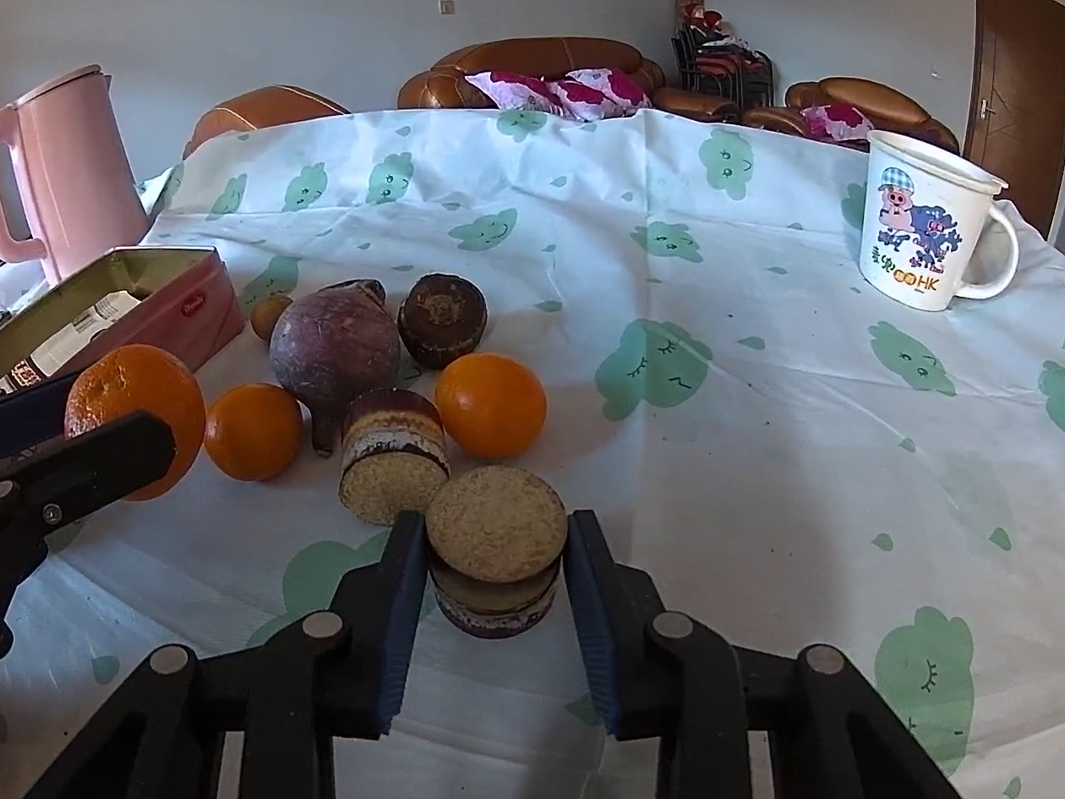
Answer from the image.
Prompt: which direction does the round brown layered snack at [496, 521] need to be dragged to reach the white cartoon mug at [905, 223], right or left?
Response: right

Prompt: To get the round brown layered snack at [496, 521] to the white cartoon mug at [905, 223], which way does it have to go in the frame: down or up?
Response: up

Prompt: quick one: does the pink kettle at [73, 177] move right or left to get to the round brown layered snack at [496, 521]?
Response: right

Prompt: Relative to where the white cartoon mug at [905, 223] is, is the round brown layered snack at [496, 521] closer to the lens or farther from it?
Response: closer

Prompt: The pink kettle at [73, 177] doesn't move, so does the round brown layered snack at [496, 521] have to travel farther from the camera or closer to the camera to get to it?
Response: farther

Prompt: In the robot's view, is the round brown layered snack at [496, 521] narrower than 20 mm? Return a boolean.
Response: false

Prompt: Taking the round brown layered snack at [496, 521] as the starting point, is the pink kettle at [73, 177] up or down in the frame?
Response: up

